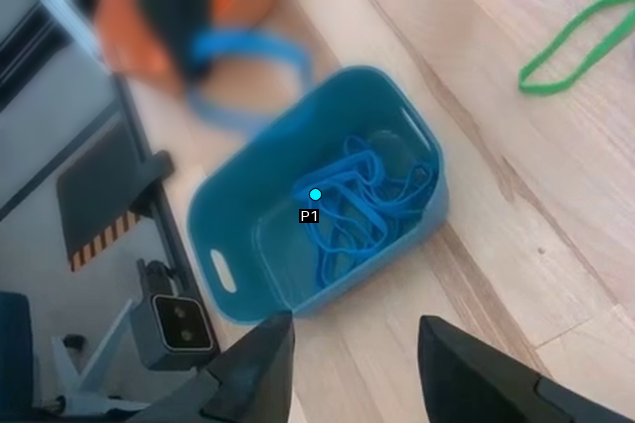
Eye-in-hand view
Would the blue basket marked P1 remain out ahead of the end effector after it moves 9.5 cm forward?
Yes
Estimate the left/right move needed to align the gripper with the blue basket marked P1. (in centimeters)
Seen from the wrist camera, the blue basket marked P1 is offset from the fingertips by 1.1 cm left.
